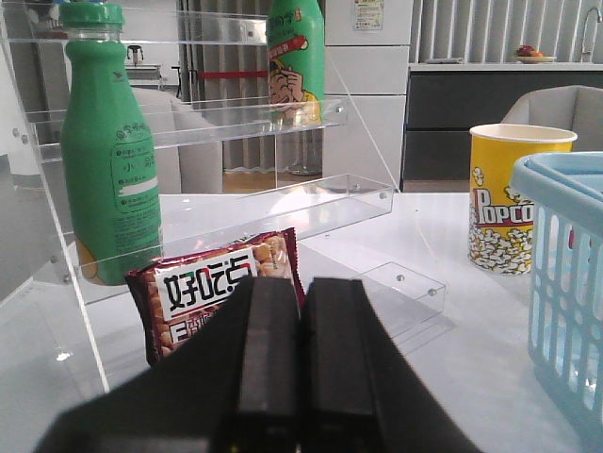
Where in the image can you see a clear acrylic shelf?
(207, 123)

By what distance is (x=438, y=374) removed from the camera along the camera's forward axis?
0.418 metres

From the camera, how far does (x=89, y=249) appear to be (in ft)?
1.159

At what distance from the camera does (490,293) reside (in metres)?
0.552

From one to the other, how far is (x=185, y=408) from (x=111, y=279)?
31.0 cm

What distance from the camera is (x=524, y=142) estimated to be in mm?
531

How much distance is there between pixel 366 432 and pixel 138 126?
32.0 cm

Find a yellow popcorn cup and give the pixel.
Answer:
(513, 199)

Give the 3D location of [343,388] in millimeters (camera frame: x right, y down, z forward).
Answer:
(7, 29, 73)

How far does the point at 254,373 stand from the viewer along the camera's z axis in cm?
7.7

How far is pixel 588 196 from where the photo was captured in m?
0.291

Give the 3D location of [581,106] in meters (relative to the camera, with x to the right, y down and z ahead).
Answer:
(1.044, -0.371, 1.740)

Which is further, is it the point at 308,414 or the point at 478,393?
the point at 478,393

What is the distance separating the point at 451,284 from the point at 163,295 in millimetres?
379

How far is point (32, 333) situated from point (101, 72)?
303 mm

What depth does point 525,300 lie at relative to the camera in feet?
1.761

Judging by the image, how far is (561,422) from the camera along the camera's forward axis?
1.185ft

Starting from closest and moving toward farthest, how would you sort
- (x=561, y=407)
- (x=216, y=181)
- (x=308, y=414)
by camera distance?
1. (x=308, y=414)
2. (x=561, y=407)
3. (x=216, y=181)

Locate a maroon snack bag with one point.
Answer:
(213, 283)

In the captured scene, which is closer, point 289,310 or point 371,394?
point 371,394
